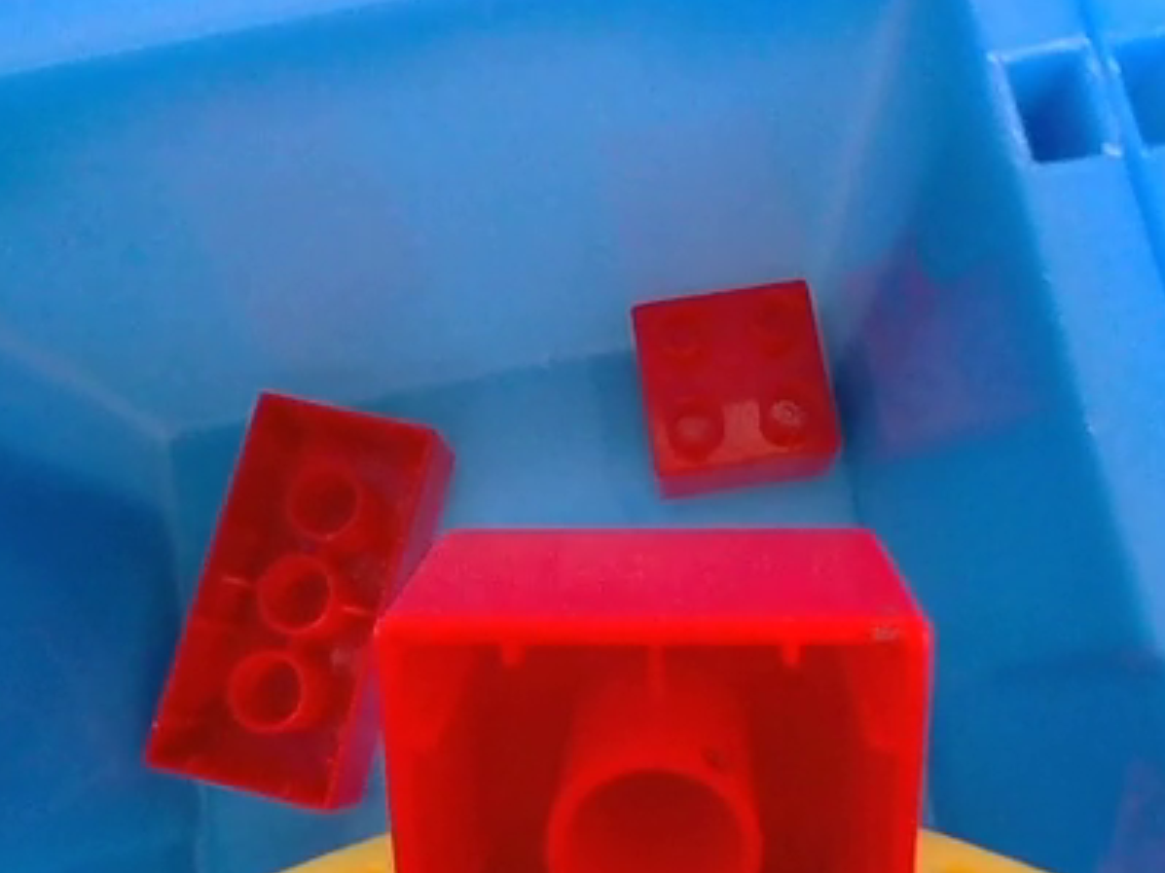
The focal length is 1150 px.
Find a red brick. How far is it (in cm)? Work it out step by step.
Position in the image: (652, 737)
Opposite edges: (395, 843), (915, 843)
Size in pixels = 915 - 395 = 520 px
True size ≈ 3.1 cm
Distance from the camera = focal length * true size / size in pixels = 1150 * 3.1 / 520 = 6.9 cm
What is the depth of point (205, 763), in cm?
18.3
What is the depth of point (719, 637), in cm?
6.4
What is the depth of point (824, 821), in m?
0.069
